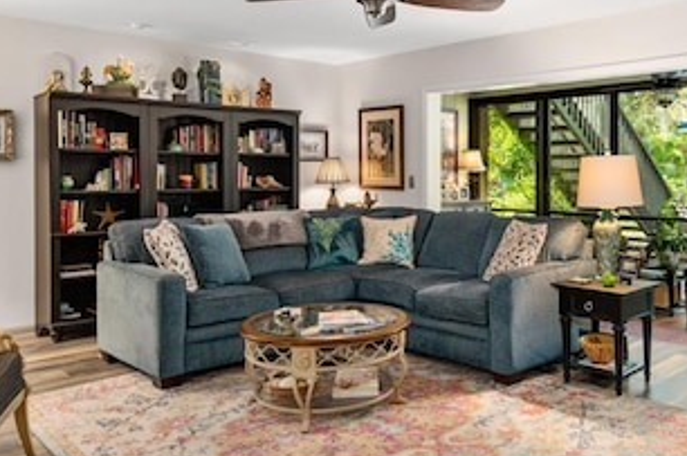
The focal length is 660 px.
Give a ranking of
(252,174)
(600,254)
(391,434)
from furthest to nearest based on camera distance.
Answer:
(252,174)
(600,254)
(391,434)

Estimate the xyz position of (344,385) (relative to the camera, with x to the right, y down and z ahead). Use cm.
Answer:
(4, 85, 375)

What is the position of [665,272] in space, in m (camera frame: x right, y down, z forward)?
(2.95, 0.42, 5.64)

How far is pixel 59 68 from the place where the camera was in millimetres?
5778

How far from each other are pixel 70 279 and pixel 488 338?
11.7ft

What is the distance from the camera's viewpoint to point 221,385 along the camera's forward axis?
13.6ft

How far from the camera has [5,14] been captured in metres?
5.47

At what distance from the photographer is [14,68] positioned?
561 cm

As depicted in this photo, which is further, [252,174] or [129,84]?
[252,174]

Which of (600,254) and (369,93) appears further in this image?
(369,93)

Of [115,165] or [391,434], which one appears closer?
[391,434]

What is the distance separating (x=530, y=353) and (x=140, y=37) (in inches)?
172

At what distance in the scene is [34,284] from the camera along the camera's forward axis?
5846mm

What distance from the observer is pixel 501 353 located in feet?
12.6

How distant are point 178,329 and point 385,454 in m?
1.64

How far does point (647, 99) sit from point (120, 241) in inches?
199

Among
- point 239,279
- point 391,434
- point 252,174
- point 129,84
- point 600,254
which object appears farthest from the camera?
point 252,174

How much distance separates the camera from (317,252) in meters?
5.38

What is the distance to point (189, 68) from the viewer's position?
647 centimetres

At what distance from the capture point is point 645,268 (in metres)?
5.89

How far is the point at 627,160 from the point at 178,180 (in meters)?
4.14

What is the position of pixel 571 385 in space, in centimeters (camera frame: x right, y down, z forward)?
(136, 93, 379)

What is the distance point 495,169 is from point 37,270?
4826 millimetres
